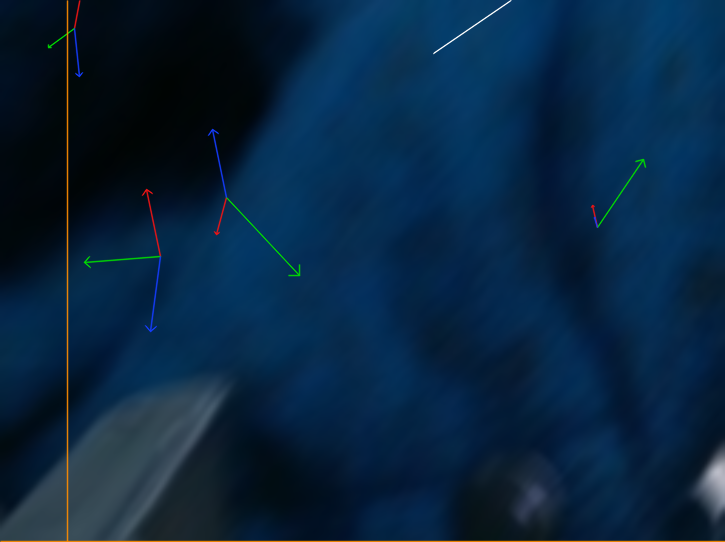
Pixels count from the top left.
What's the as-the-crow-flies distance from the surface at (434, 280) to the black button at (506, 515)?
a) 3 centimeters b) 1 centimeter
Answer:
a)
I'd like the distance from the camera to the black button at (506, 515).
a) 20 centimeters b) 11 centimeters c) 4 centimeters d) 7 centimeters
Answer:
b)
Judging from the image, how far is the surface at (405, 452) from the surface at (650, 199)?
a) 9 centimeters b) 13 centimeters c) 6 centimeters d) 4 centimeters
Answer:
d)
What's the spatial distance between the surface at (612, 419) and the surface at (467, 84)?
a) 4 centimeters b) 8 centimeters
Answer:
a)
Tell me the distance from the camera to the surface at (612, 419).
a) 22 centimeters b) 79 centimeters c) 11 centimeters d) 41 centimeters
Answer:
c)
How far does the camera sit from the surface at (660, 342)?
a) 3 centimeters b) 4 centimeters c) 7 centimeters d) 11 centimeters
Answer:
d)
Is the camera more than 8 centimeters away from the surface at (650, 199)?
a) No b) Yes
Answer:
b)
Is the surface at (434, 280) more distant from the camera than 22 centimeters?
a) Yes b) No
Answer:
b)
